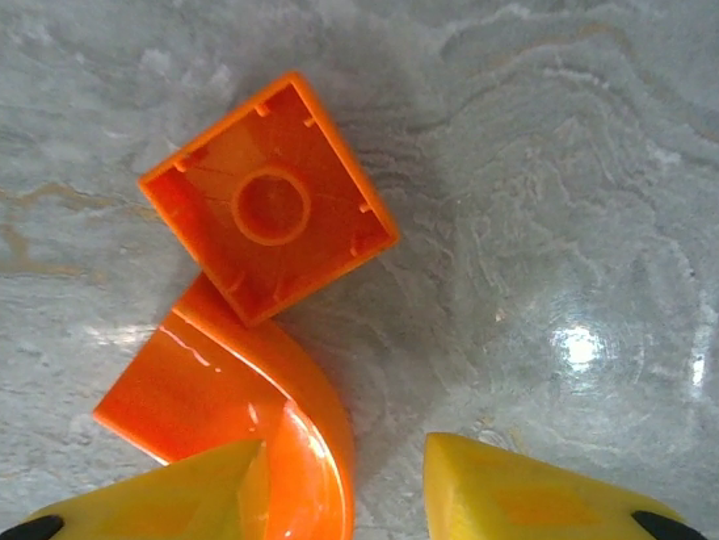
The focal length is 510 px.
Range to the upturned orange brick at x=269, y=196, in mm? It's roughly 90 millimeters from the lens.
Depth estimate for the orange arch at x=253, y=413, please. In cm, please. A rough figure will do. 10 centimeters, roughly.
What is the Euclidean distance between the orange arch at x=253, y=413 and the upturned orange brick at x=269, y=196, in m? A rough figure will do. Roughly 0.04 meters in a straight line.
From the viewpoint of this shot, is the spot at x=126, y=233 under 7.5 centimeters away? No.
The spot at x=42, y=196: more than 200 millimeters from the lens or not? No.
